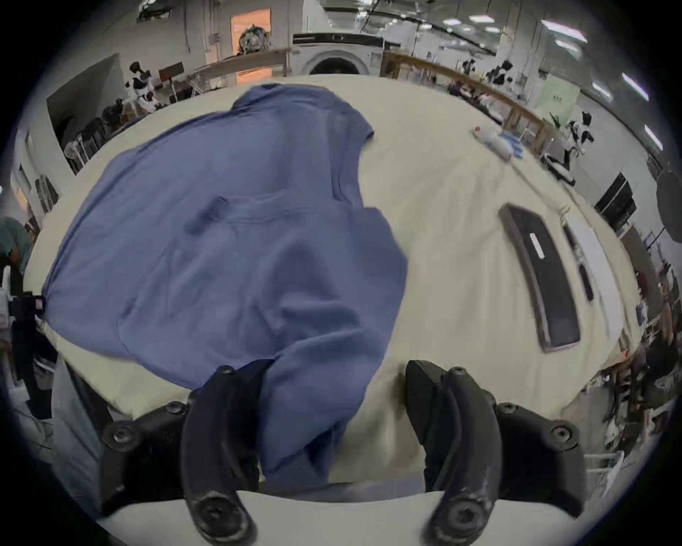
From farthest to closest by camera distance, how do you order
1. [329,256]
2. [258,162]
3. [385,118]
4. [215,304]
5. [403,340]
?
1. [385,118]
2. [258,162]
3. [215,304]
4. [329,256]
5. [403,340]

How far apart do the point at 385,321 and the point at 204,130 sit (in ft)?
1.44

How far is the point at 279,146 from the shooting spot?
215mm

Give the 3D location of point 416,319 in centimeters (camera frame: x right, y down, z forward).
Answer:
(4.8, 2.9, 12.0)

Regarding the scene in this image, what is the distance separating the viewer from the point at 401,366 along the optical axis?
10.7 centimetres

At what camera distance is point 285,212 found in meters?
0.20

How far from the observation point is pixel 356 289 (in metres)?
0.13

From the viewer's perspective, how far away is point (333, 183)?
0.580 feet

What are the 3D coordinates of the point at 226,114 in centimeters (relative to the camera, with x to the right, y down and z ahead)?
(-22.7, -31.3, 27.4)

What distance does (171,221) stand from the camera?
15.8 centimetres

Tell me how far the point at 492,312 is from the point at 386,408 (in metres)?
0.10

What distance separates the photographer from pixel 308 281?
0.13 meters

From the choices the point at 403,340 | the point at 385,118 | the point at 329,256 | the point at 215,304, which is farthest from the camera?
the point at 385,118

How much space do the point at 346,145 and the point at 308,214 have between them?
0.405ft

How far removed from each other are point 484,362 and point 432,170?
8.08 inches

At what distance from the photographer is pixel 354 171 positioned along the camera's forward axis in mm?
188

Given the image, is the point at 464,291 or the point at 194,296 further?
the point at 194,296

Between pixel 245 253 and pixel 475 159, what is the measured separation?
0.35m

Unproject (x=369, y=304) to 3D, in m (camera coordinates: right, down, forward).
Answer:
(0.018, 0.020, 0.126)

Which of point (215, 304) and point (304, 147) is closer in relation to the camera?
point (215, 304)

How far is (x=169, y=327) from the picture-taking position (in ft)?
0.51

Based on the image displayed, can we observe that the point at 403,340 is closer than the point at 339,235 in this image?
Yes

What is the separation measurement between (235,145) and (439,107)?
567mm
